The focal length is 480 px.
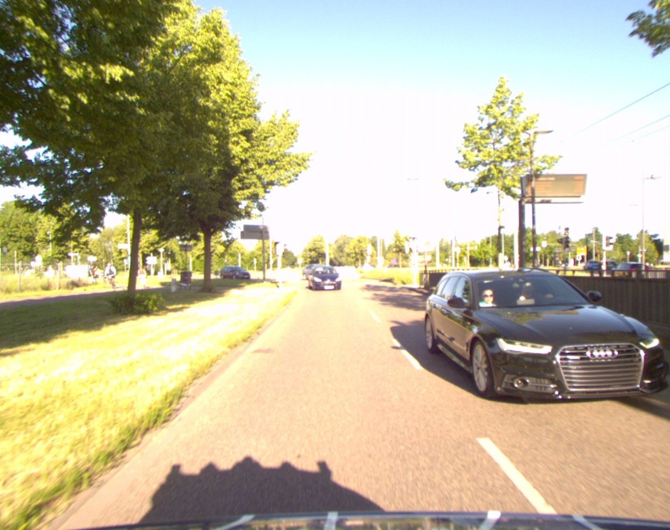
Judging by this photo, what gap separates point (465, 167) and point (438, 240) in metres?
44.5

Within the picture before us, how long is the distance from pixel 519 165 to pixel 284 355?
1181 cm

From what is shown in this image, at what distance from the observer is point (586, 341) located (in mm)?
5817

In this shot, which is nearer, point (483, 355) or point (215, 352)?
point (483, 355)

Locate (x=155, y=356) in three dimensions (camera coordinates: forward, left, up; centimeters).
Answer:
(848, 323, -164)

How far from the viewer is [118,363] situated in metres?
7.79

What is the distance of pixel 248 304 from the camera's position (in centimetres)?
1823

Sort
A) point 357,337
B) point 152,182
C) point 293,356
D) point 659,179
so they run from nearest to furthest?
point 293,356, point 357,337, point 152,182, point 659,179

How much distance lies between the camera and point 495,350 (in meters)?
5.72

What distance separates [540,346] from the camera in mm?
5700

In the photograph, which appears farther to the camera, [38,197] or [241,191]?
[241,191]

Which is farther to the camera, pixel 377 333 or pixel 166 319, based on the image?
pixel 166 319

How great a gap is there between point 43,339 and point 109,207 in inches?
154

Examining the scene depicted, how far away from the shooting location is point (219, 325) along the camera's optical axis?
12180 mm

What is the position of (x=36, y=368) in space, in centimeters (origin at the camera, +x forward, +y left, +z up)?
(777, 491, -169)

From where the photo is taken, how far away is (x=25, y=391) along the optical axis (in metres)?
6.35

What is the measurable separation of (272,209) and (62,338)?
55.6ft

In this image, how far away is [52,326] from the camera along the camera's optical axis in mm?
13166

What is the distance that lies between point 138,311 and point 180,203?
29.2ft

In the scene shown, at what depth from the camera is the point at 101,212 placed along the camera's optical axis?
1284cm

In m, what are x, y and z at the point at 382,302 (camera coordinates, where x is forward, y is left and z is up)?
(20.16, -1.96, -1.59)

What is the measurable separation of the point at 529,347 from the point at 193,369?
15.6 feet

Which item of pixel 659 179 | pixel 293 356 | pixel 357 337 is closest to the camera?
pixel 293 356
